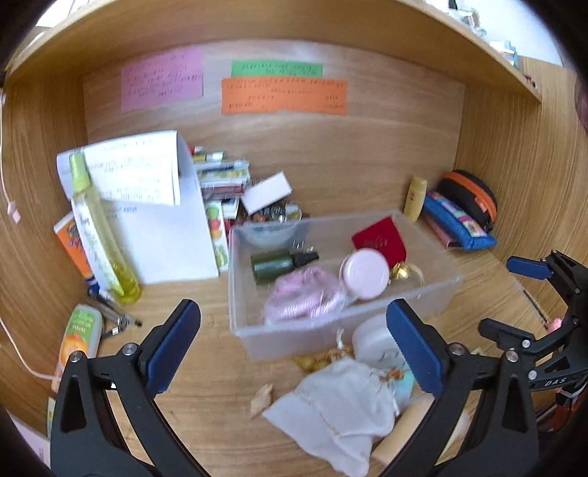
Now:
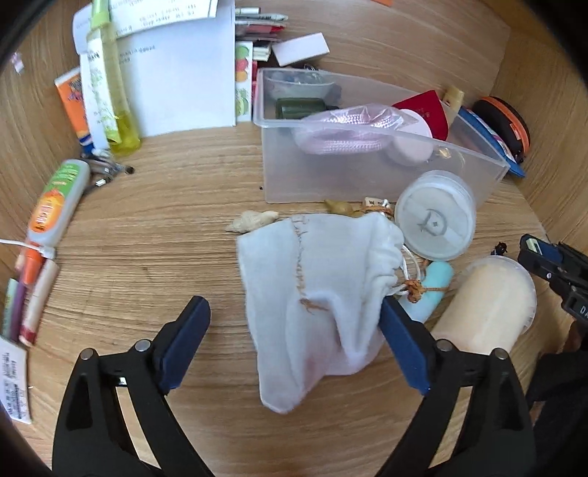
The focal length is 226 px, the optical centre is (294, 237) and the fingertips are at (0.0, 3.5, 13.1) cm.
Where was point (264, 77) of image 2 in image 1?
[235, 234]
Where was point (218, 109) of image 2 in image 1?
[202, 264]
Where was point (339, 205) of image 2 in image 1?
[305, 359]
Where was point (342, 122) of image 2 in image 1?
[299, 310]
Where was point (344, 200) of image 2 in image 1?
[309, 352]
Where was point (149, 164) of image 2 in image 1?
[154, 317]
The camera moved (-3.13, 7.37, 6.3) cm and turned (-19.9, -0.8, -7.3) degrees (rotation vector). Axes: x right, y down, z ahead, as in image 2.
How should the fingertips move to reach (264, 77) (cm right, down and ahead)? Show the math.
Same point in image 1: (235, 234)
Lens distortion: too large to triangulate
Depth by eye ≈ 21.3 cm
Right of the camera ≈ -3.4 cm
Down from the camera ≈ -18.6 cm
Offset = (right, down, depth) − fingertips = (-3.4, -18.6, 21.3) − (0.0, 3.5, 13.1) = (-3.4, -22.1, 8.2) cm
Between the fingers? no
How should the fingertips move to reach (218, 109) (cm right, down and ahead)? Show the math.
Same point in image 1: (202, 264)
Lens distortion: too large to triangulate
Depth by eye ≈ 23.3 cm
Right of the camera ≈ -9.3 cm
Down from the camera ≈ -15.6 cm
Offset = (right, down, depth) − fingertips = (-9.3, -15.6, 23.3) − (0.0, 3.5, 13.1) = (-9.3, -19.1, 10.2) cm
Between the fingers? no
